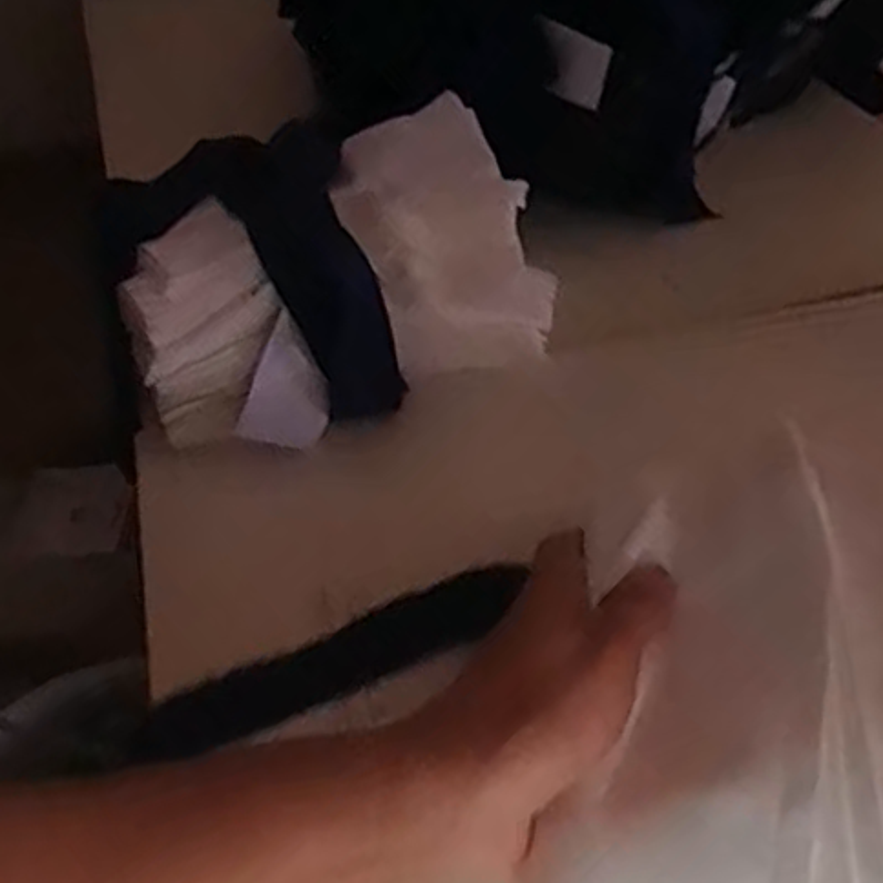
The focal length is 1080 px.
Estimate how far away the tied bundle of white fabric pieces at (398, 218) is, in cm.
49.5
